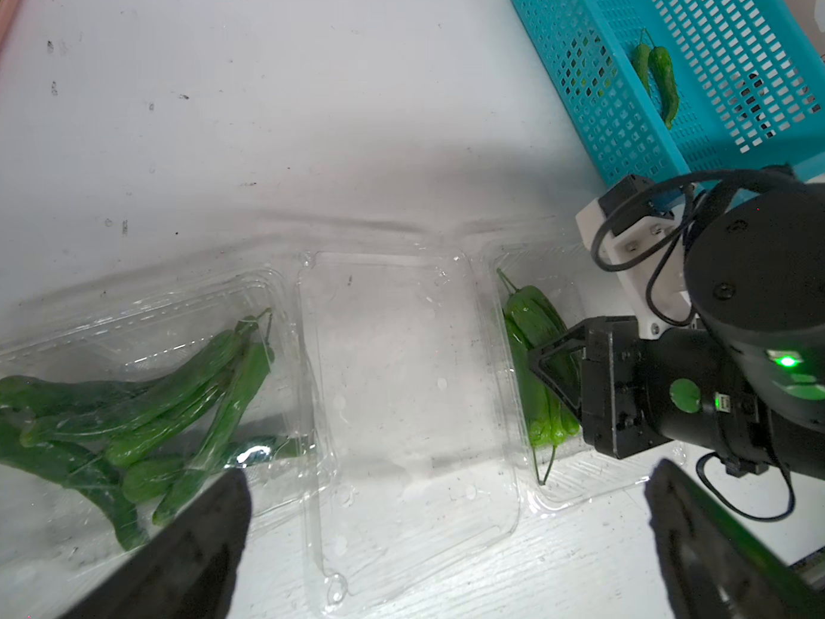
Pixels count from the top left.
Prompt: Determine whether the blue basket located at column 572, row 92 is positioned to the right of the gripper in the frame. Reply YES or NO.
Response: YES

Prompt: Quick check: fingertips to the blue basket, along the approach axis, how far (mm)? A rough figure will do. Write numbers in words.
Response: Three hundred seventy millimetres

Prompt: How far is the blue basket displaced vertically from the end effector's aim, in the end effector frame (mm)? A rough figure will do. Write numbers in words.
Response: Up by forty-five millimetres

